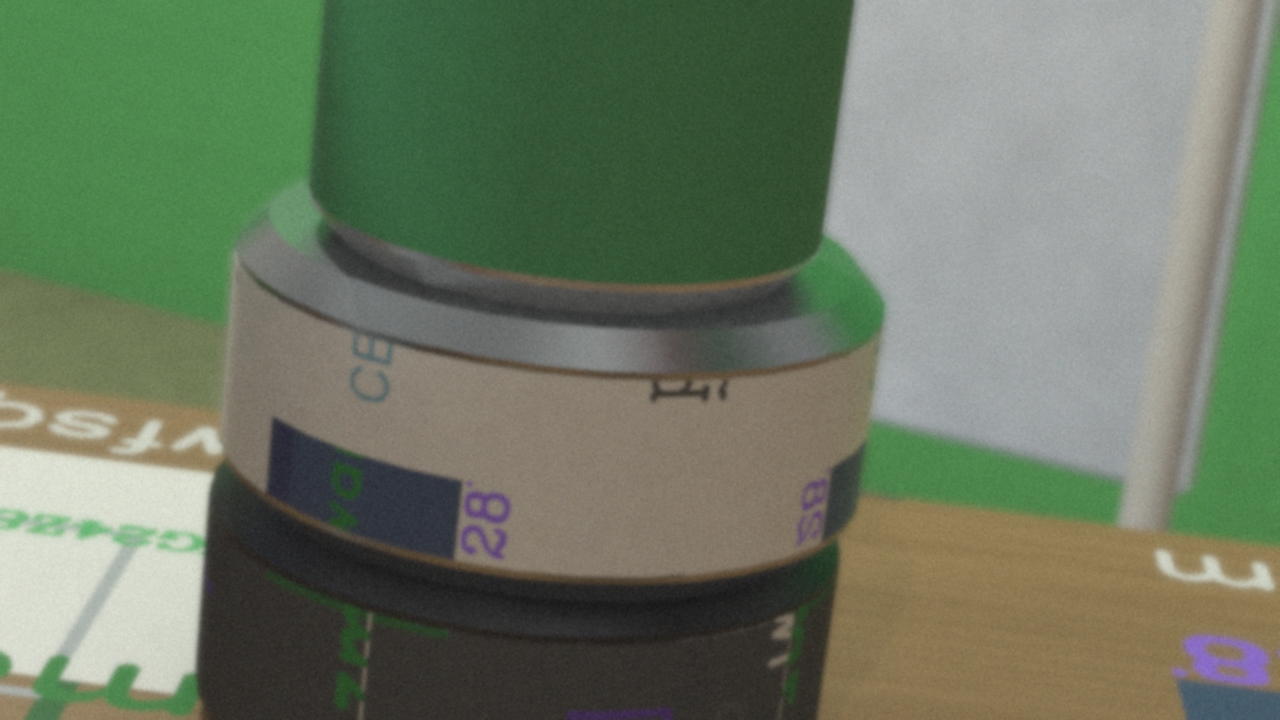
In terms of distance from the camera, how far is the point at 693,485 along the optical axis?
36.9 cm

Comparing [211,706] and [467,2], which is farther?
[211,706]

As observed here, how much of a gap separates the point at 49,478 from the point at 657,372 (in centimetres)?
16.0

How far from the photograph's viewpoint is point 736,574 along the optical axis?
37.7 centimetres

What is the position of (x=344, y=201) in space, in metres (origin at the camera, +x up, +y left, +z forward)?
(0.019, 0.036, 0.375)

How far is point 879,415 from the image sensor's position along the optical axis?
174.9 centimetres

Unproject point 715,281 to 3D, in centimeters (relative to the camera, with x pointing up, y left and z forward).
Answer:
(0.9, -0.9, 36.9)

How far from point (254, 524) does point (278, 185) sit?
3.065m

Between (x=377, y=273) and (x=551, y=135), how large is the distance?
31 mm

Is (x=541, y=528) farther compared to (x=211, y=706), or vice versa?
(x=211, y=706)

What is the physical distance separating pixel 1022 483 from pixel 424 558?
110.80 inches

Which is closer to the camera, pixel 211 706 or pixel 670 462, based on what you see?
pixel 670 462

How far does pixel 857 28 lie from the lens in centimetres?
169.9

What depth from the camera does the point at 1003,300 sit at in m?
1.702

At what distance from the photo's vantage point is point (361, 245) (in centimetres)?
37.5

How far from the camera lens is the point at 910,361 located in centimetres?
173.3

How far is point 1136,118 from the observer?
5.403ft

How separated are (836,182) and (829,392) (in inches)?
53.26

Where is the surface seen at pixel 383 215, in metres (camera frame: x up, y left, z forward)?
(0.017, 0.031, 0.369)

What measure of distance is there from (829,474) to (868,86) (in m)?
1.333

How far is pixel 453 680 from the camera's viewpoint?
37.6 centimetres
